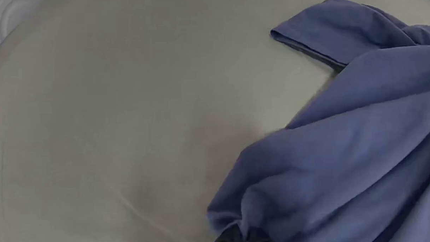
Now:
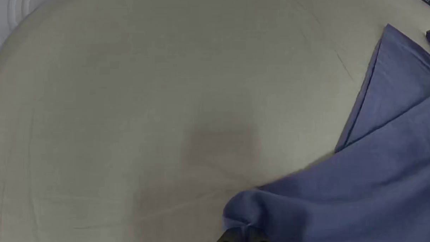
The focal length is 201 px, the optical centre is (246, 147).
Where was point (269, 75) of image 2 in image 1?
[209, 101]
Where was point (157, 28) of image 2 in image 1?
[104, 54]
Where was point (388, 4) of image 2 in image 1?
out of view
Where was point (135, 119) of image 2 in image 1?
[77, 166]
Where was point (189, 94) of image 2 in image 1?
[122, 135]
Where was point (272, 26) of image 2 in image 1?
[224, 35]
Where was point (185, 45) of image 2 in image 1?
[126, 72]
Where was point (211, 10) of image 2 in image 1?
[161, 24]
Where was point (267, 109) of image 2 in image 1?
[202, 147]
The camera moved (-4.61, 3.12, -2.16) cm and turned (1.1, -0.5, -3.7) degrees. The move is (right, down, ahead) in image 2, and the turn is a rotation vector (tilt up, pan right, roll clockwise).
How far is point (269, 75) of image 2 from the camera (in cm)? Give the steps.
Match in image 1: (209, 101)
Lens distortion: small
Corrected for the turn = (209, 101) rotated by (-1.1, 0.5, 3.7) degrees = (214, 103)
Parallax in x = 214 − 269 = -55 px
Pixels from centre = 214 − 246 = -32 px
Depth = (focal length × move right − pixels from centre × move ahead) ÷ parallax = (201 × (-4.61) − (-32) × (-2.16)) ÷ (-55) = (-926.61 − 69.12) ÷ (-55) = -995.73 ÷ (-55) = 18.1 cm
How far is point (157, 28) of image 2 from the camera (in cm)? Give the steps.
Match in image 1: (104, 54)
Lens distortion: too large to triangulate
Estimated depth ≈ 20.3 cm
